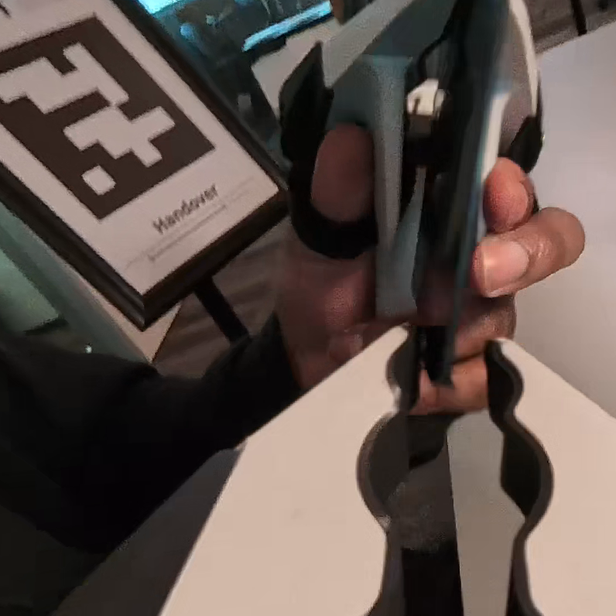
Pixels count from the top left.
Input: What's the camera depth reading for pixel 614,1, in metres? Digits only.
Output: 3.96
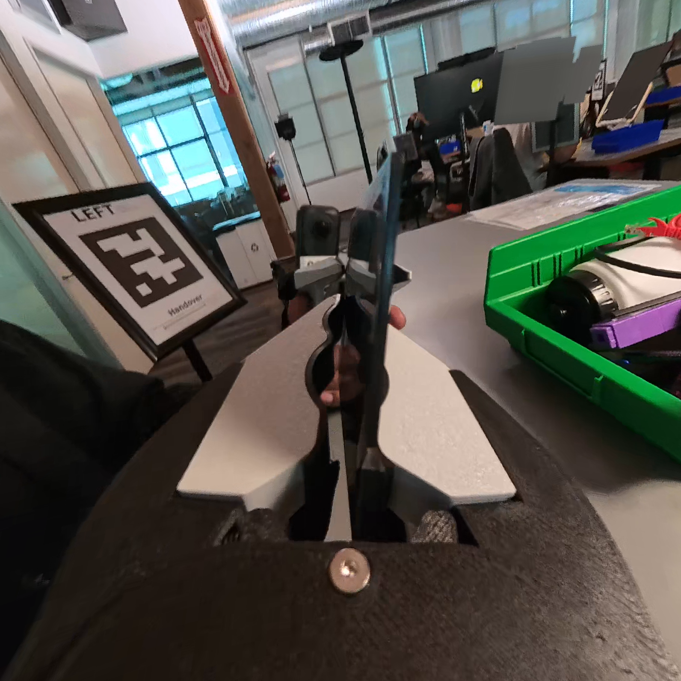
Input: What's the camera depth reading for pixel 218,332, in metres? Digits only.
Output: 3.26
